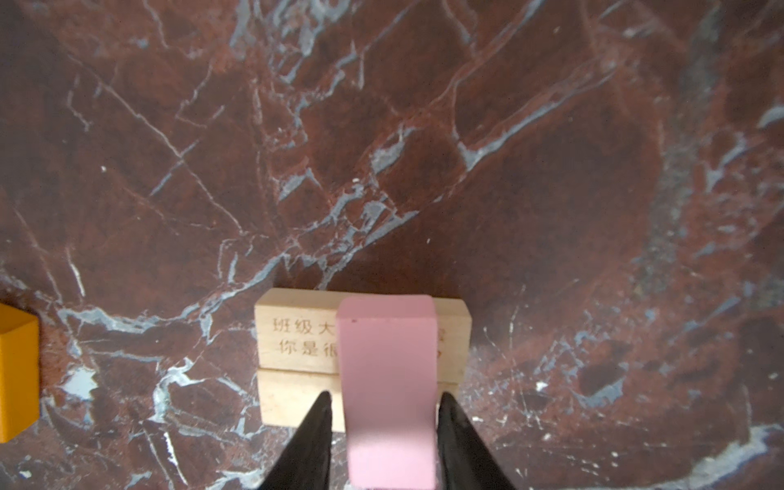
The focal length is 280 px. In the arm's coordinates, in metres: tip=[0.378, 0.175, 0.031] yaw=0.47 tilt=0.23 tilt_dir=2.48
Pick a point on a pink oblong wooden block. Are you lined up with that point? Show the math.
Pink oblong wooden block: pixel (388, 360)
Spot straight below the gripper: (379, 405)
Gap right in the picture ≈ 0.003 m
Gap up in the picture ≈ 0.022 m
Picture right, in the arm's axes = (cos(yaw), sin(yaw)) = (cos(0.47), sin(0.47)) = (0.892, 0.453)
Picture up, in the arm's axes = (-sin(yaw), cos(yaw)) = (-0.453, 0.892)
Move = gap right × picture right + gap up × picture up = 0.003 × (0.892, 0.453) + 0.022 × (-0.453, 0.892) = (-0.007, 0.021) m
Target = tip + move = (0.378, 0.175) + (-0.007, 0.021) = (0.371, 0.196) m
Length of the move = √((-0.007)² + 0.021²) = 0.022 m
Lined up (within 0.02 m)? 0.022 ≥ 0.02, so no
